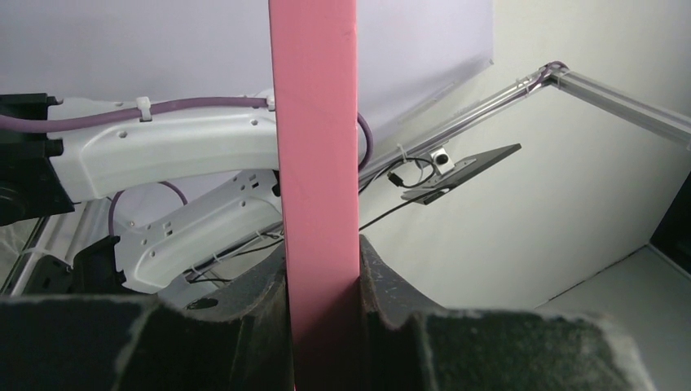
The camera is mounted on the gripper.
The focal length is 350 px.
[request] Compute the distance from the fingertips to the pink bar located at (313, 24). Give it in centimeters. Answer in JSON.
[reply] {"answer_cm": 9.1}
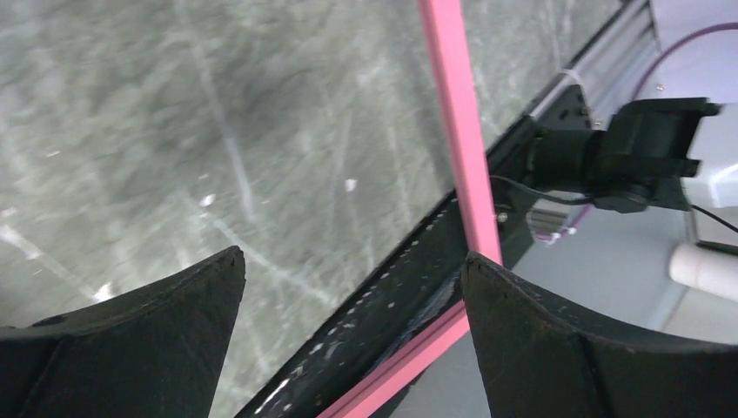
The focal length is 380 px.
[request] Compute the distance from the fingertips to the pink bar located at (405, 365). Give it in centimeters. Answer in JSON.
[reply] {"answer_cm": 19.9}
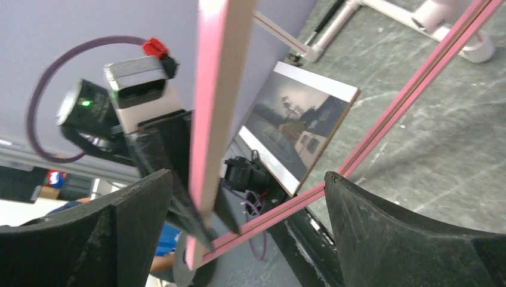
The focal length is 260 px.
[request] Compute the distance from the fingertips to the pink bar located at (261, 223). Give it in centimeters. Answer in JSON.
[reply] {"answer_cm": 19.1}
